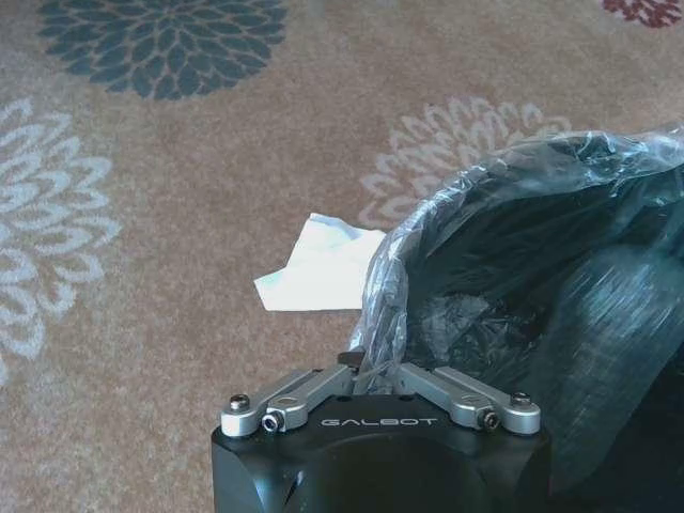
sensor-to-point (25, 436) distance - 40.5 centimetres
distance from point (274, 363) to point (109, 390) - 16.9 centimetres
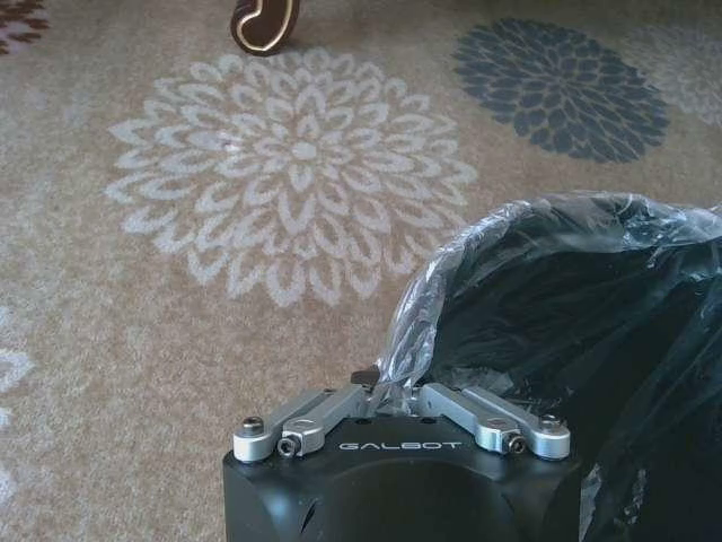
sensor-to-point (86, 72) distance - 57.3 centimetres
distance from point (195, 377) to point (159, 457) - 7.0 centimetres
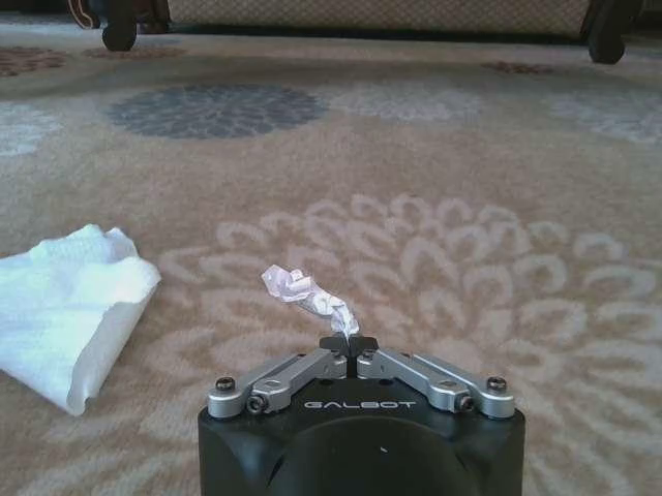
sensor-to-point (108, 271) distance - 28.4 centimetres
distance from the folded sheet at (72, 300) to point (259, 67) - 92.2 centimetres
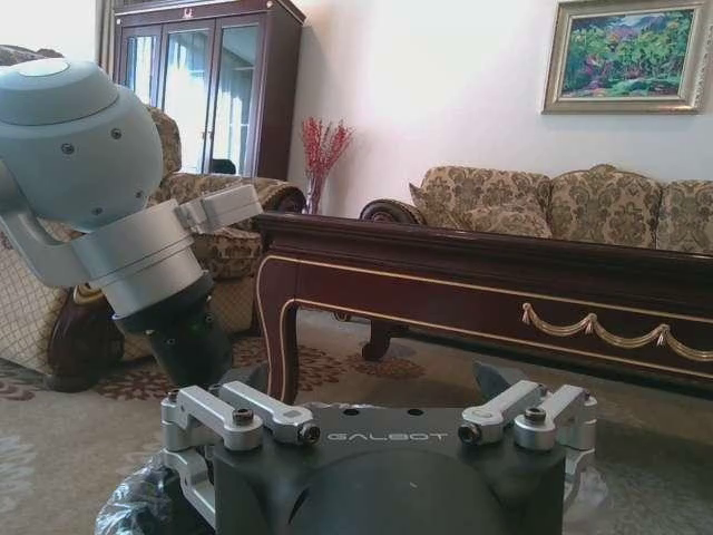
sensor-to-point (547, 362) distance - 186.4 centimetres
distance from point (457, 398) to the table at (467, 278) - 65.4 centimetres
